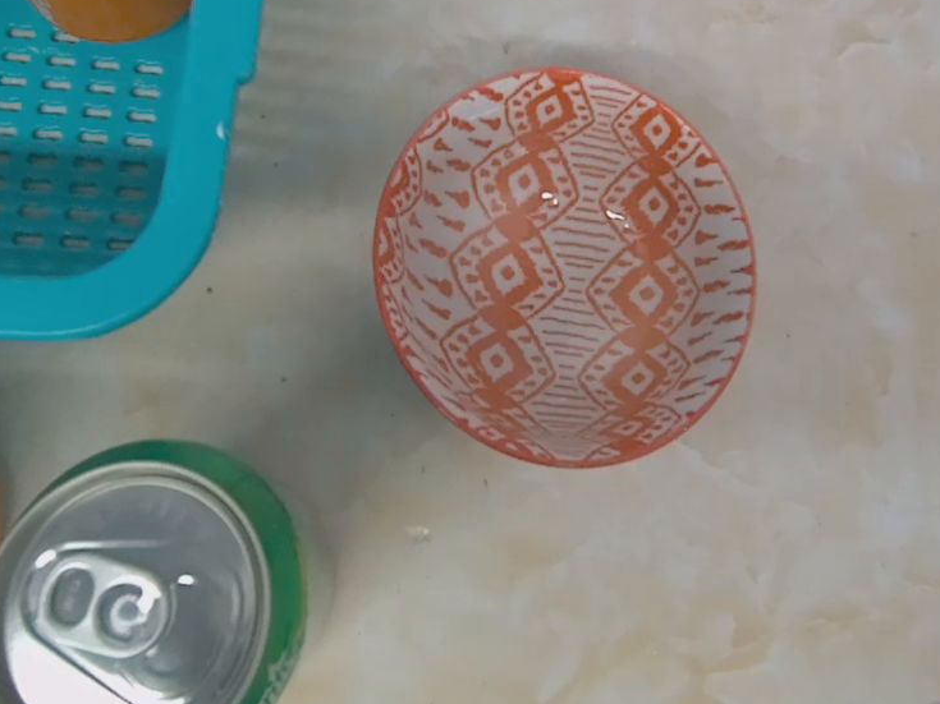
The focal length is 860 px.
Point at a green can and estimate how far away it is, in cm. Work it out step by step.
Location: (157, 575)
Endpoints: (7, 538), (287, 680)
Apparent size = √((287 - 7)² + (680 - 538)²) = 314 px
Actual size ≈ 6.1 cm
Depth = focal length · actual size / apparent size = 860 · 6.1 / 314 = 16.7 cm
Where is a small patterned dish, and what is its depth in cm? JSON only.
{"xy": [567, 267], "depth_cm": 30.0}
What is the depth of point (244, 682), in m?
0.165
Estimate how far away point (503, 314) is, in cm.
29.3
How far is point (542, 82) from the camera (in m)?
0.272
